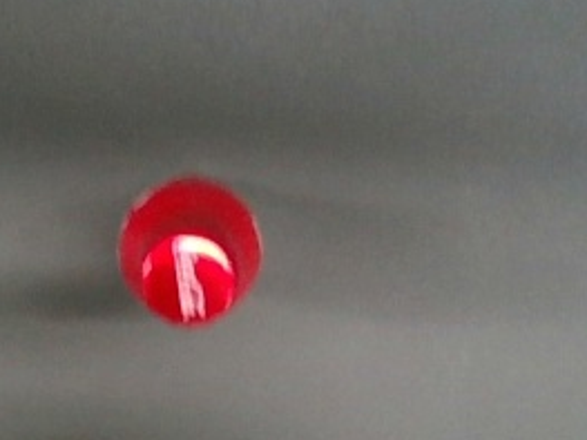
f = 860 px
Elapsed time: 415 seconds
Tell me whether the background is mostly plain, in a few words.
Yes, mostly plain.

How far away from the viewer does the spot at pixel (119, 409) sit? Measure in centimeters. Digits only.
41.0

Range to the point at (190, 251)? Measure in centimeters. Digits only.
23.2

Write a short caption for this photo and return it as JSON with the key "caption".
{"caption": "A shiny red round object against a plain grey surface"}

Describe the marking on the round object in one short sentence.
It has a pale, whitish streak running across its shiny surface.

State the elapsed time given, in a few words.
415 seconds

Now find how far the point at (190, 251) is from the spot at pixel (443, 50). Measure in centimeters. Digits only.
22.7

